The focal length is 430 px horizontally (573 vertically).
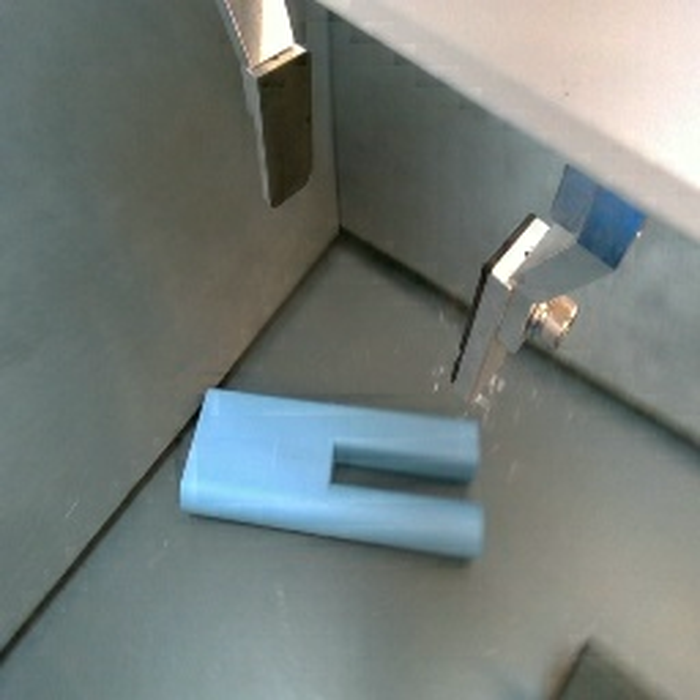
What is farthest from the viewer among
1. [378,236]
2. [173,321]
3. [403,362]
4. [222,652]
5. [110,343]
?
[378,236]

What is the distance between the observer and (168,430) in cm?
24.2

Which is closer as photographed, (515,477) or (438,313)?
(515,477)

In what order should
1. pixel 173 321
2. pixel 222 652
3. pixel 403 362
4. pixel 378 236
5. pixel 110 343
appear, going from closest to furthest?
1. pixel 222 652
2. pixel 110 343
3. pixel 173 321
4. pixel 403 362
5. pixel 378 236

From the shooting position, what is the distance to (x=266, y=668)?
0.639 ft

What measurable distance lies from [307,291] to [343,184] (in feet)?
0.22

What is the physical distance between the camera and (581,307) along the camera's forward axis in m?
0.25

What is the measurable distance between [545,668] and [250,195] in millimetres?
253

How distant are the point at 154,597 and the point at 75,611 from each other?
0.04 m

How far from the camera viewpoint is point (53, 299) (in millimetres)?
211

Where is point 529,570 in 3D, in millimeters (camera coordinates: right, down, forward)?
(93, 81, 212)

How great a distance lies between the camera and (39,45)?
210 mm

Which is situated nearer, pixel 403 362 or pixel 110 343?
pixel 110 343

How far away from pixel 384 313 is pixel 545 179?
0.385ft

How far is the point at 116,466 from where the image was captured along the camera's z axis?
0.741 feet

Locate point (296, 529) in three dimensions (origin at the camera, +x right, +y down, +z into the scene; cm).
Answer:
(-2.3, 6.6, 21.5)

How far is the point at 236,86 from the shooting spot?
0.895ft

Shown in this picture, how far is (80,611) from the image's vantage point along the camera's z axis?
20.8 cm

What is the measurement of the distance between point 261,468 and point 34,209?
14.7cm

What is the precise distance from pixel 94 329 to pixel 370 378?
0.15 meters

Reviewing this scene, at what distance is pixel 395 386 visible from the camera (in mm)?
264

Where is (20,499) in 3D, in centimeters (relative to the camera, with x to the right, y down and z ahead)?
(-15.2, 5.2, 20.1)
